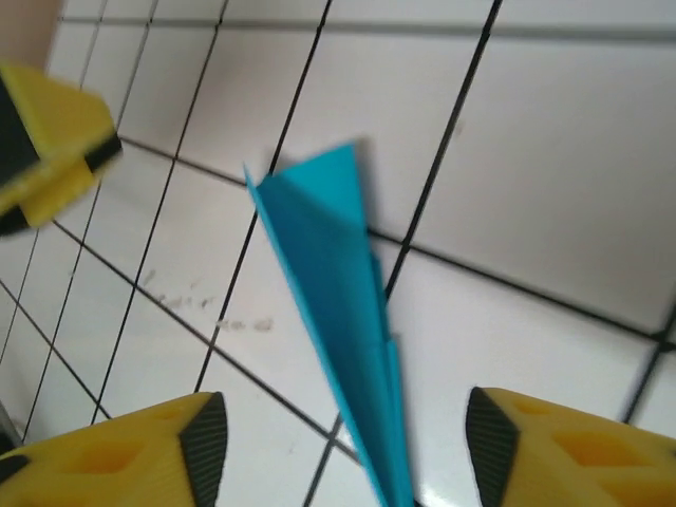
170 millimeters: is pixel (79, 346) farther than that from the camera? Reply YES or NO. YES
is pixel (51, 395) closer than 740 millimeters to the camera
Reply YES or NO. YES
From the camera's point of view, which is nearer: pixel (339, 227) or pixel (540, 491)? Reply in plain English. Pixel (540, 491) is nearer.
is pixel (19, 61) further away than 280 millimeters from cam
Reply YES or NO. YES
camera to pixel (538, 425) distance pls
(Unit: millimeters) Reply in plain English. 71 millimeters.
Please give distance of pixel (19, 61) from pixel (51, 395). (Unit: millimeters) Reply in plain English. Just about 383 millimeters.
